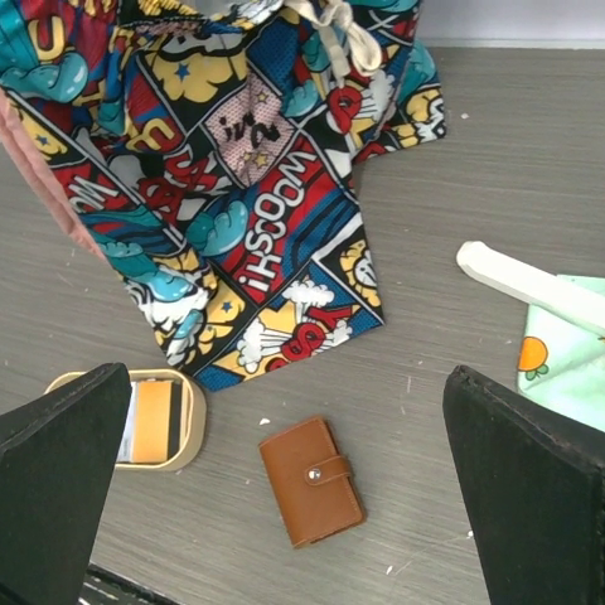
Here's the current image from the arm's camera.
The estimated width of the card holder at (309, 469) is 7.8 centimetres.
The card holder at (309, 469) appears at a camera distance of 50.9 centimetres.
